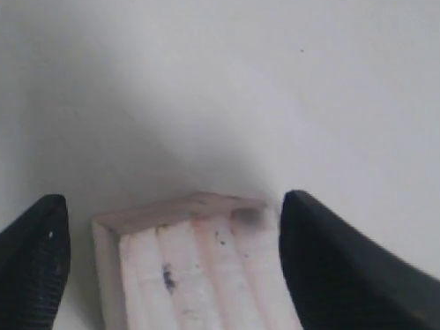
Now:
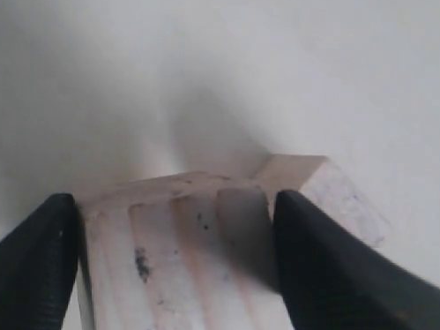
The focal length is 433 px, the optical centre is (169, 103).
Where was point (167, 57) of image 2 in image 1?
[168, 108]
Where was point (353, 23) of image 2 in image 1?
[351, 83]
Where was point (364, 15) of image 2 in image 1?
[362, 76]
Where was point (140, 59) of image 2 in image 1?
[141, 109]
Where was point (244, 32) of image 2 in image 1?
[247, 86]
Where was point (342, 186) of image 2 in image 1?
hidden
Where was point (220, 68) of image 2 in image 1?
[222, 121]
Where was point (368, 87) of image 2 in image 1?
[364, 148]
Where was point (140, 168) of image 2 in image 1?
hidden
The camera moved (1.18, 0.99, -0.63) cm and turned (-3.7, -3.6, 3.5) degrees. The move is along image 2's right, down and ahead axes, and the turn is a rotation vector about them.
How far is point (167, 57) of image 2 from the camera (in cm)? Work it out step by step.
Match in image 1: (168, 108)
Lens distortion: small
Without the rotation = (168, 108) rotated by (3.7, 3.6, -3.5) degrees = (195, 79)
Parallax in x = 195 - 167 = 28 px
Pixels from centre = 195 - 169 = 26 px
Depth = (focal length × move right - pixels from centre × move ahead) / parallax = (433 × 1.18 - 26 × (-0.63)) / 28 = (510.94 - (-16.38)) / 28 = 527.32 / 28 = 18.8 cm
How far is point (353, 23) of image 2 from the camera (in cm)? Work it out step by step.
Match in image 1: (351, 83)
Lens distortion: small
Without the rotation = (351, 83) rotated by (3.7, 3.6, -3.5) degrees = (383, 42)
Parallax in x = 383 - 353 = 30 px
Pixels from centre = 383 - 169 = 214 px
Depth = (focal length × move right - pixels from centre × move ahead) / parallax = (433 × 1.18 - 214 × (-0.63)) / 30 = (510.94 - (-134.82)) / 30 = 645.76 / 30 = 21.5 cm
